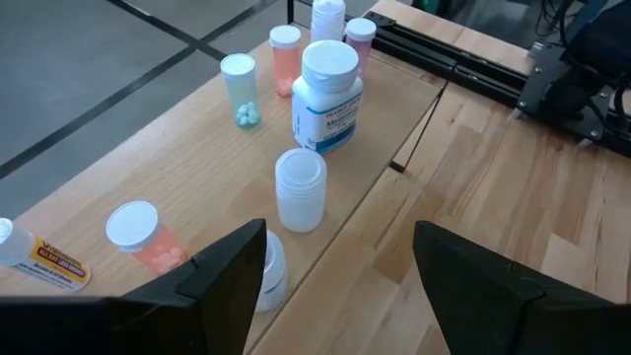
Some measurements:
Operator: If the pink vial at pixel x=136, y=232 stays put and the white bottle at pixel x=329, y=85 is nudged so they separate, which way is the white bottle at pixel x=329, y=85 nudged, left or right, as the camera sees it?
Robot: right
Operator: If the gripper ignored the item closer to the image's bottom edge, which of the pink vial or the white bottle at pixel x=329, y=85 would it pick?
Robot: the white bottle
Operator: After a quarter turn clockwise, is the white bottle at pixel x=329, y=85 above or below the pink vial?
Robot: below
